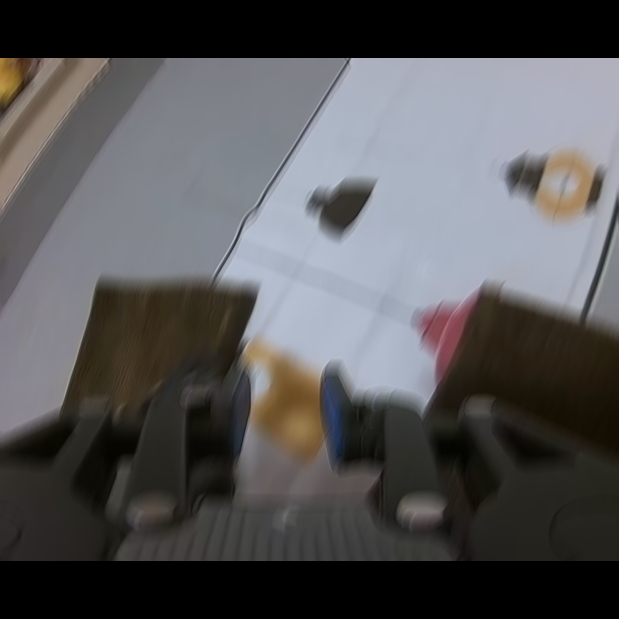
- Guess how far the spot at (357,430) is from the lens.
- 97 millimeters
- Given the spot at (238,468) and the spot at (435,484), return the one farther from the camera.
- The spot at (238,468)
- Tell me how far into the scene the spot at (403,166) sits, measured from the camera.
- 355 millimeters
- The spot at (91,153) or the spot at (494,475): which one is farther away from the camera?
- The spot at (91,153)
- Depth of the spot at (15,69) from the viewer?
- 962 millimeters
